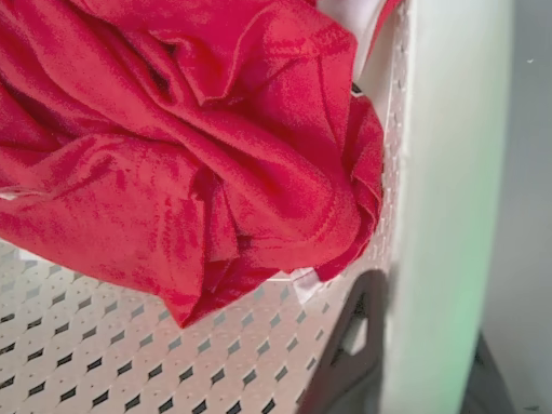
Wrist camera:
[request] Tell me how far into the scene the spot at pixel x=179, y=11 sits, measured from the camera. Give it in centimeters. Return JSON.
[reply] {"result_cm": 18.6}
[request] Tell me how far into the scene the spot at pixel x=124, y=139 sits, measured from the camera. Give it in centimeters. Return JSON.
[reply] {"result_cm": 19.9}
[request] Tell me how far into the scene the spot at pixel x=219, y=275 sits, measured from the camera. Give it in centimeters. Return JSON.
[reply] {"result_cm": 21.8}
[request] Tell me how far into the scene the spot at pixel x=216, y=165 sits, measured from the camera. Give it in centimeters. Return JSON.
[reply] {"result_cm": 19.0}
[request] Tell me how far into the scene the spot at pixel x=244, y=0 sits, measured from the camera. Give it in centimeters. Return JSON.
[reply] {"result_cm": 18.0}
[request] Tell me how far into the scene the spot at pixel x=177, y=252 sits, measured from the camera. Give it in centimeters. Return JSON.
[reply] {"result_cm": 20.5}
